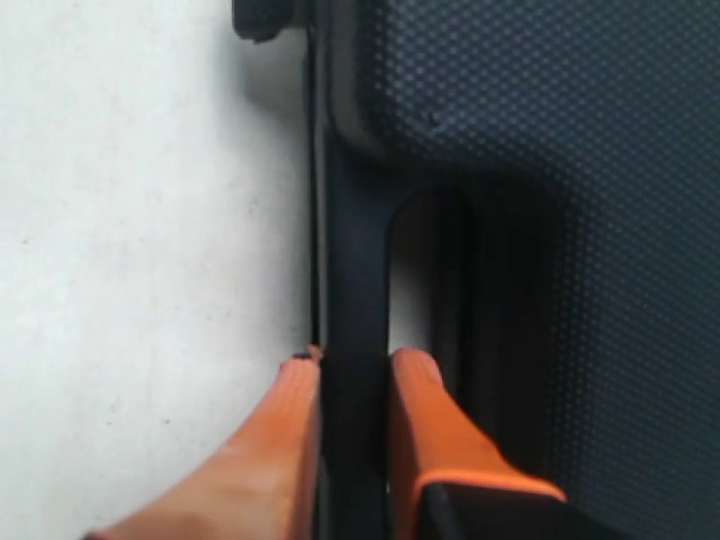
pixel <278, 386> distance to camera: 10 centimeters
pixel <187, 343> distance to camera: 15 centimeters
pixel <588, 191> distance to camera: 11 centimeters
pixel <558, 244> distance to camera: 12 centimeters
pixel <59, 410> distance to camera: 15 centimeters
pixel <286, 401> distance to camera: 9 centimeters
